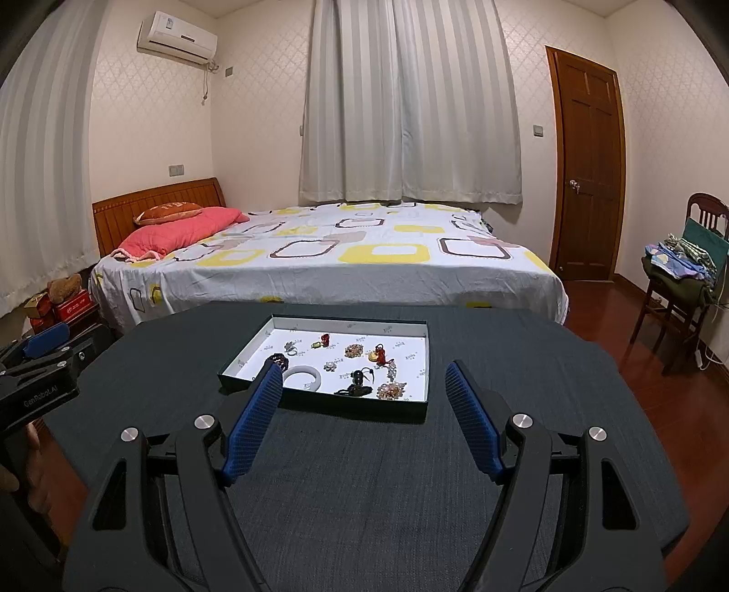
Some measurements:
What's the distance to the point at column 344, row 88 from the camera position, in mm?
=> 1620
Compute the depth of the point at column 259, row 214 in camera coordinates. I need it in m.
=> 2.044
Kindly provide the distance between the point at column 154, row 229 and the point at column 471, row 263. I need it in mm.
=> 1544
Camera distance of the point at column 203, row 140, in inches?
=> 75.3
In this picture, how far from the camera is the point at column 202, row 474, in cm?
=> 5.2
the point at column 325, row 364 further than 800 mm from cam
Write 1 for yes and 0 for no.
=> 0
